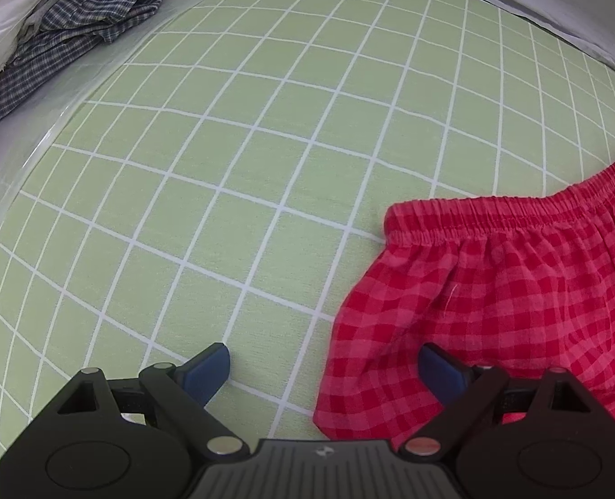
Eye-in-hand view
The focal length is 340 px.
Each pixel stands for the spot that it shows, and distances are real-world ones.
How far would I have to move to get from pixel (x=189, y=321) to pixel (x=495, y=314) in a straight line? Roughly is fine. About 15 cm
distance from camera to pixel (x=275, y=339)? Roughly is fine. About 15 cm
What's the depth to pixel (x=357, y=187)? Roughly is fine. About 17 cm
